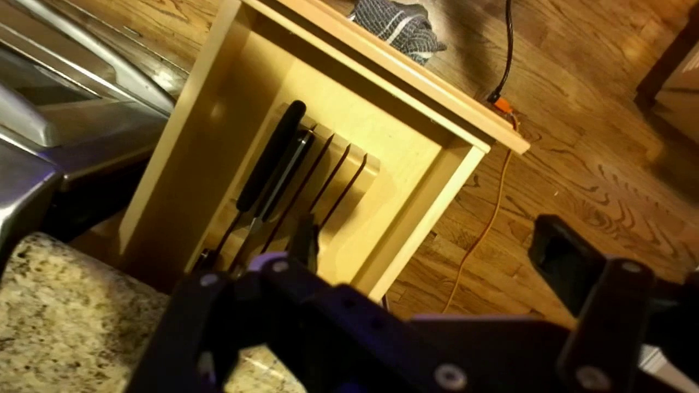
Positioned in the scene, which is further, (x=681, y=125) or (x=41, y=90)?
(x=681, y=125)

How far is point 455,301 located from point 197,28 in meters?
1.201

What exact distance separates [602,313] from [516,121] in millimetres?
1269

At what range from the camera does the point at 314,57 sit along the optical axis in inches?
17.61

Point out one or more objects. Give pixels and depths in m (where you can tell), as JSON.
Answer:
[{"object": "orange cord", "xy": [489, 224]}, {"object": "slotted wooden tray", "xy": [338, 164], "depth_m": 0.440}]

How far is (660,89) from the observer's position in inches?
47.32

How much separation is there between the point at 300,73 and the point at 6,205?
0.298m

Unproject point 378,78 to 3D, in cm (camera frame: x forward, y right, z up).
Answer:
(38.2, 2.6, 11.3)

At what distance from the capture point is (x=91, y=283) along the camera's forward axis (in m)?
0.368

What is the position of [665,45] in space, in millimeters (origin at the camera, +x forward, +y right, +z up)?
(1163, 909, 444)

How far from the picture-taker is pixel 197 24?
115.2 centimetres

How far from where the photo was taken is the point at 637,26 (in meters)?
1.150

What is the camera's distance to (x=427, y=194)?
1.492ft

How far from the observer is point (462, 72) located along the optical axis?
121.1 centimetres

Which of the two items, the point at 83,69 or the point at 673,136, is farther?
the point at 673,136

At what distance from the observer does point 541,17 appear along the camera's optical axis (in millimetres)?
1155

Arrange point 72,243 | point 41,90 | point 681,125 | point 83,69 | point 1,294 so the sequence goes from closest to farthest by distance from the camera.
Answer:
point 1,294 → point 72,243 → point 41,90 → point 83,69 → point 681,125

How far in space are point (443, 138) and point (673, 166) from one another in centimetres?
122.5
